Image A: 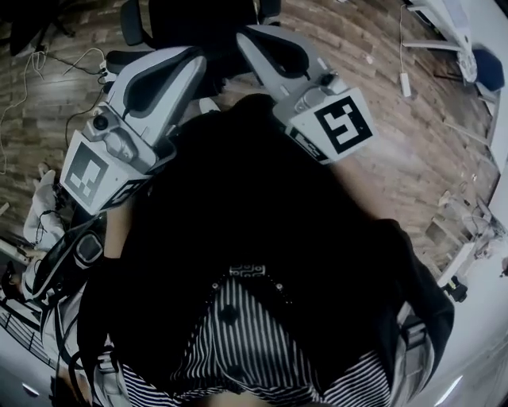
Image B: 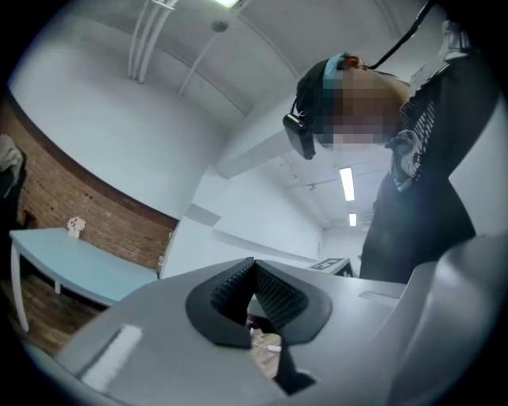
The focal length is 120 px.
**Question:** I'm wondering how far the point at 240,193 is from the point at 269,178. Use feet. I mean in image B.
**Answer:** Around 3.1 ft.

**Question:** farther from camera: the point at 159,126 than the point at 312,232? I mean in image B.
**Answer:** no

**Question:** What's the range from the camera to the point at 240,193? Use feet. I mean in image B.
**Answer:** 6.7 ft or so.

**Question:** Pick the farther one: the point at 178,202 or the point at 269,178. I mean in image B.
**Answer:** The point at 269,178 lies farther out.

